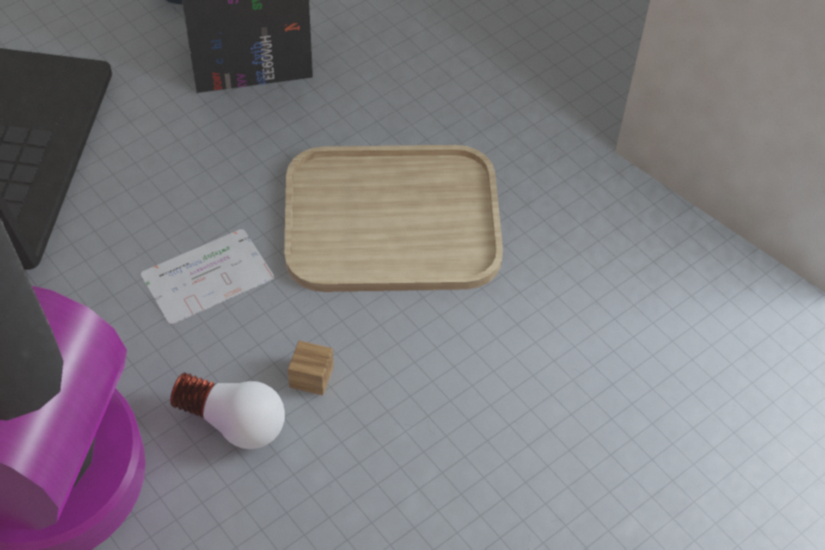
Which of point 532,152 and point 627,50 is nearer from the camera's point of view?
point 532,152

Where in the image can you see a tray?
(392, 218)

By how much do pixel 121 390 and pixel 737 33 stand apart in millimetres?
493

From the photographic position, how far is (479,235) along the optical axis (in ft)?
3.309

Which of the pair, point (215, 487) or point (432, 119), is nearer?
point (215, 487)

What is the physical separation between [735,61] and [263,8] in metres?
0.367

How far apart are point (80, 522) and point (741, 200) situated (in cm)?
53.2

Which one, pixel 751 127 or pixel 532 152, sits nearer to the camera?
pixel 751 127

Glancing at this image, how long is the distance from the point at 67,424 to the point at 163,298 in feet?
0.680

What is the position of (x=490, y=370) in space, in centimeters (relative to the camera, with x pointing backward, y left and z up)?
(-94.1, -5.6, -6.9)

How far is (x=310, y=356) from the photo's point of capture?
2.998 ft

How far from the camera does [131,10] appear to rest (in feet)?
3.762

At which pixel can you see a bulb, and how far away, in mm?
[232, 408], 868 mm

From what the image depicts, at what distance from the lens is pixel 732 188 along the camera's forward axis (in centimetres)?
99.2

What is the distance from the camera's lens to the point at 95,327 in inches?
31.72

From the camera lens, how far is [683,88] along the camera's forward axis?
964 mm

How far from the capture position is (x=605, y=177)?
1050 mm

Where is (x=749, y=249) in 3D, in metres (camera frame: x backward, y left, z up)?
(-1.012, -0.260, 0.020)

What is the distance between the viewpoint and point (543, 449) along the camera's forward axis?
2.967 ft
